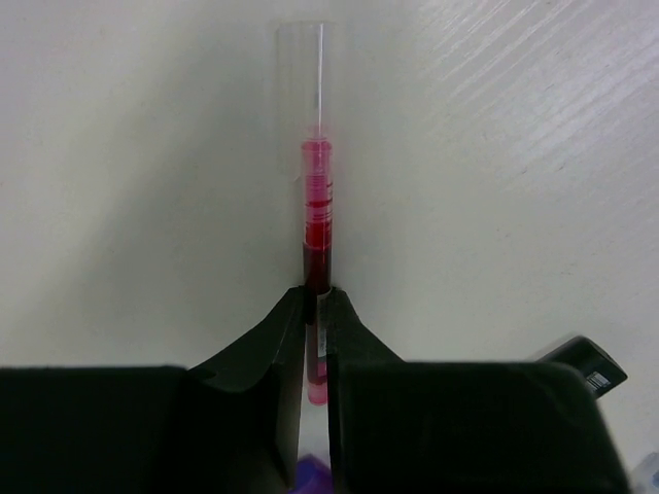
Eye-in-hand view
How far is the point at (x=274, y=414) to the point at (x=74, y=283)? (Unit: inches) 4.9 in
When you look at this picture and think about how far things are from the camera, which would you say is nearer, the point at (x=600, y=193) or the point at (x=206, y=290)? the point at (x=600, y=193)
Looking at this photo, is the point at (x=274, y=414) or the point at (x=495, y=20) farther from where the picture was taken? the point at (x=495, y=20)
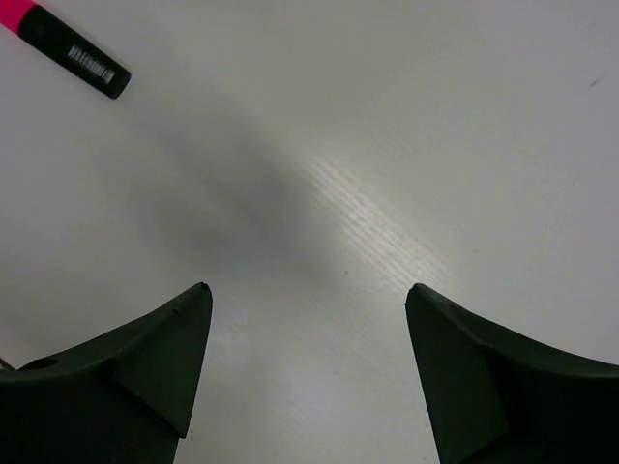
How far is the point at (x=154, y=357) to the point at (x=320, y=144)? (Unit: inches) 8.9 in
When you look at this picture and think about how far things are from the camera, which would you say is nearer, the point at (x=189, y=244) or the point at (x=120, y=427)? the point at (x=120, y=427)
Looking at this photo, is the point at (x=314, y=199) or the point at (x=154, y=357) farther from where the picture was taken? the point at (x=314, y=199)
